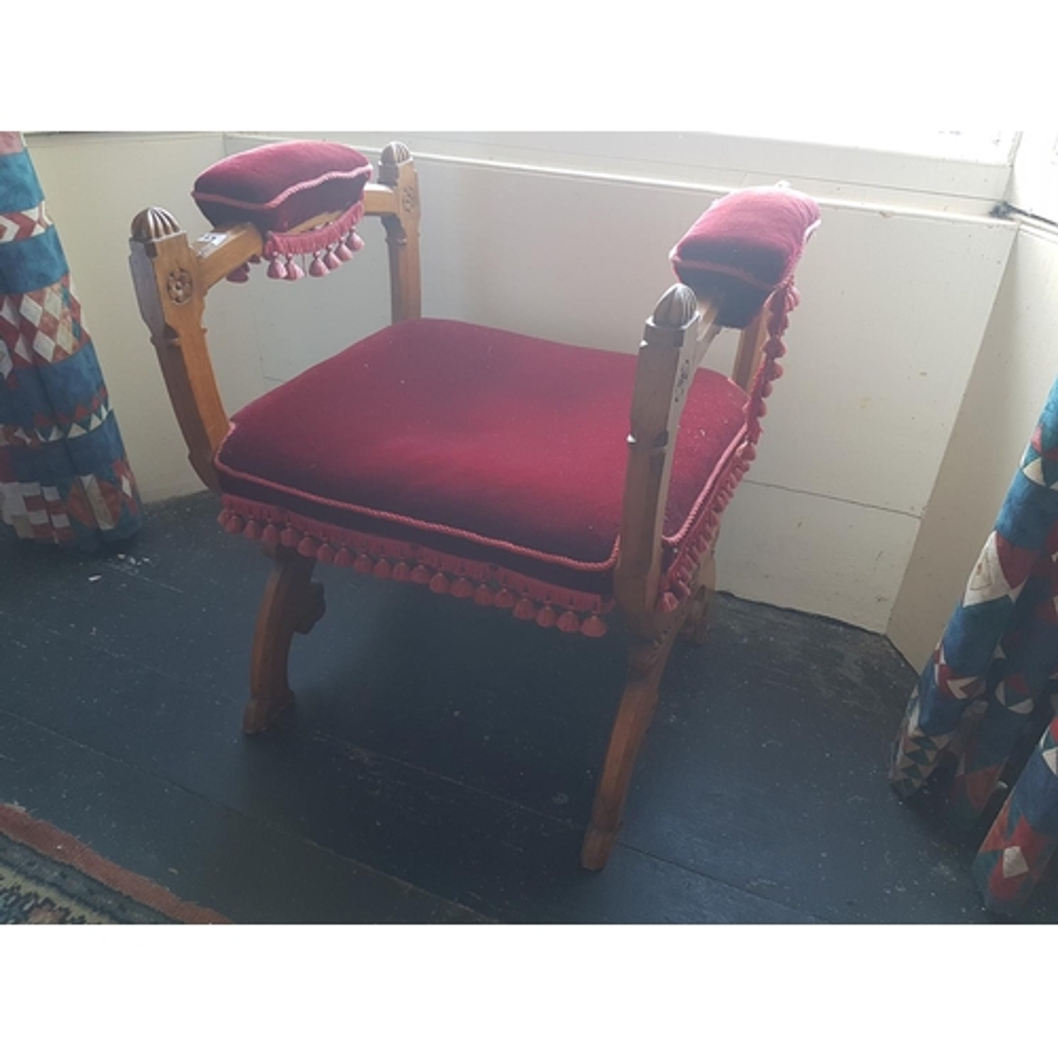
| depth at the tassel fringe trim at (422, 568) | 4.3 feet |
| the red velvet seat cushion at (470, 447) distance from viewpoint | 4.4 feet |
| the curved wooden leg at (625, 745) / the oak altar chair at (475, 428) distance | 1.4 feet |
| the spot at pixel (771, 667) z distance from camera | 5.9 feet |
| camera-to-spot at pixel (602, 216) distance | 5.7 feet |
| viewer distance to the wooden armrest support at (219, 259) | 4.2 feet |
| measured depth of the oak altar chair | 4.6 feet |
